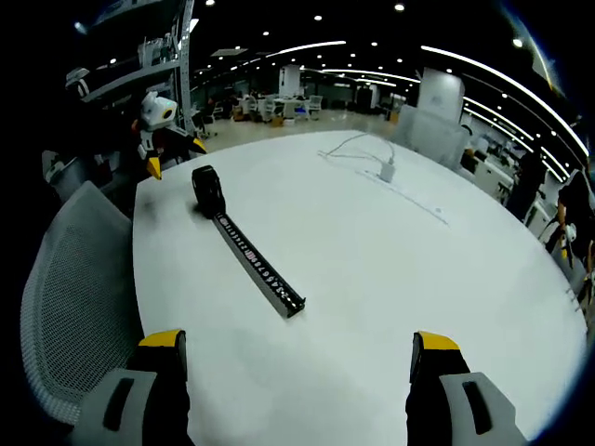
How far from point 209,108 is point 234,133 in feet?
5.317

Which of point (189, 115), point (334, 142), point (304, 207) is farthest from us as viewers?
point (189, 115)

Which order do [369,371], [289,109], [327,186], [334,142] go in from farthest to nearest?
[289,109]
[334,142]
[327,186]
[369,371]

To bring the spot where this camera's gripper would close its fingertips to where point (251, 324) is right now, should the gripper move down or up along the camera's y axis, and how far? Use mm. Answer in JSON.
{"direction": "down", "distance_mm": 35}

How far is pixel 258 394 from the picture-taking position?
0.459ft

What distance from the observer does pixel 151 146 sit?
10.91 inches

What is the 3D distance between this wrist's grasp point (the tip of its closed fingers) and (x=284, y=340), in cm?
7.8

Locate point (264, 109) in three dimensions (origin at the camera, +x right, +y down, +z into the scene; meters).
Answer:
(-0.878, -3.105, 4.028)

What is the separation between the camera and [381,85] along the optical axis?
12.735 feet

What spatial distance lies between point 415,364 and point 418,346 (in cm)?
1.2

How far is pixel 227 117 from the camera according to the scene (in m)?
4.373

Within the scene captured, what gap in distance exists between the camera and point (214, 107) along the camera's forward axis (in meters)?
4.022

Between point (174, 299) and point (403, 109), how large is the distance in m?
1.321

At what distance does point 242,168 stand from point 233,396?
1.586 ft

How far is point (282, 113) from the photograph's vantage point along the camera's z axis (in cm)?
407.3

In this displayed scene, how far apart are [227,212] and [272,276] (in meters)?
0.171

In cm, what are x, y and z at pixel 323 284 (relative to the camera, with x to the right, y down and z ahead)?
(2.9, 6.0, 23.7)

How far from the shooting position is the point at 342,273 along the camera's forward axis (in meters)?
0.250

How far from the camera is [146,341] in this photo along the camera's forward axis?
0.243 ft

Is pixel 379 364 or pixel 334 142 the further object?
pixel 334 142

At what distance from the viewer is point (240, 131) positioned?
142.85 inches

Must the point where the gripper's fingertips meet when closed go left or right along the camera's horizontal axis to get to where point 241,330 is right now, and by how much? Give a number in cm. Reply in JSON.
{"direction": "left", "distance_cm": 6.8}

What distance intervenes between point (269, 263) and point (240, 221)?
105mm

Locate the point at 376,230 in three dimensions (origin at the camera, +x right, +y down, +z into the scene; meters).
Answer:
(0.126, -0.009, 0.312)

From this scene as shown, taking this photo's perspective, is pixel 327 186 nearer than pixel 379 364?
No

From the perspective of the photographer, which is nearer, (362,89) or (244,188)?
(244,188)

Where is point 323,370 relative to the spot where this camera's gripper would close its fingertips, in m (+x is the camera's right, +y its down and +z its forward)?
(0.019, 0.070, 0.036)
